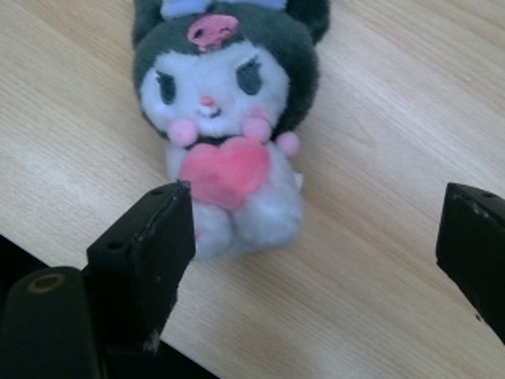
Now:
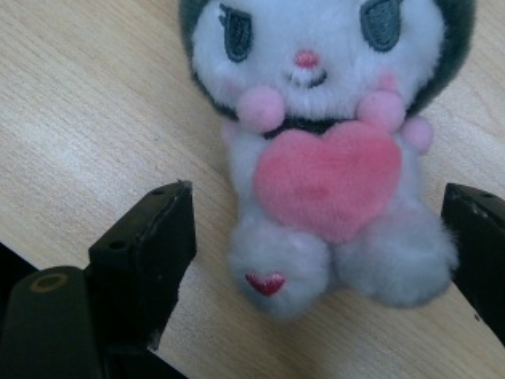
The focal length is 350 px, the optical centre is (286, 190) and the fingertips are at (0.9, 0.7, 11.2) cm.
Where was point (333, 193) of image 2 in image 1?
[223, 178]
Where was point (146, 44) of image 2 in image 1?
[115, 92]
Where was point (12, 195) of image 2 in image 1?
[18, 204]
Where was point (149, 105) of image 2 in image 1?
[118, 134]
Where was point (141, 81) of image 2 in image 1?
[111, 118]
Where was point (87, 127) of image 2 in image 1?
[73, 152]
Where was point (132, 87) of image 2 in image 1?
[105, 123]
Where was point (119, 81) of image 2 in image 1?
[95, 118]
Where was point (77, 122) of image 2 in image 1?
[66, 149]
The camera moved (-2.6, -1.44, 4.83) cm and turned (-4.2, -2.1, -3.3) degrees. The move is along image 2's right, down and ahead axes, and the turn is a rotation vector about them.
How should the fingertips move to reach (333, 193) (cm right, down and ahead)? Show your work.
Same point in image 1: (223, 178)
Lens distortion: small
Corrected for the turn = (223, 178) rotated by (4.2, 2.1, 3.3) degrees = (237, 149)
Parallax in x = 237 − 333 = -96 px
Pixels from centre = 237 − 286 = -49 px
Depth = (focal length × move right − pixels from centre × move ahead) ÷ parallax = (350 × (-2.6) − (-49) × 4.83) ÷ (-96) = (-910 − (-236.67)) ÷ (-96) = -673.33 ÷ (-96) = 7.0 cm
Right of the camera = (x − centre x) × depth ÷ focal length = (333 − 286) × 7.0 ÷ 350 = 0.9 cm
Down from the camera = (y − centre y) × depth ÷ focal length = (193 − 190) × 7.0 ÷ 350 = 0.1 cm
Offset = (right, down, depth) − fingertips = (0.9, 0.1, 7.0) − (0.9, 0.7, 11.2) = (0.0, -0.6, -4.2) cm
Would closing now pinch that exact spot? no
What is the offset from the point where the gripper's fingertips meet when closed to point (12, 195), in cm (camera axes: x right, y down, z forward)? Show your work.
Same point in image 1: (18, 204)
Lens distortion: small
Corrected for the turn = (18, 204) rotated by (4.2, 2.1, 3.3) degrees = (38, 164)
Parallax in y = 164 − 195 = -31 px
Pixels from centre = 164 − 190 = -26 px
Depth = (focal length × move down − pixels from centre × move ahead) ÷ parallax = (350 × (-1.44) − (-26) × 4.83) ÷ (-31) = (-504 − (-125.58)) ÷ (-31) = -378.42 ÷ (-31) = 12.2 cm
Right of the camera ≈ -9.7 cm
Down from the camera ≈ 0.2 cm
Offset = (right, down, depth) − fingertips = (-9.7, 0.2, 12.2) − (0.9, 0.7, 11.2) = (-10.6, -0.5, 1.0) cm
Would closing now pinch that exact spot? no
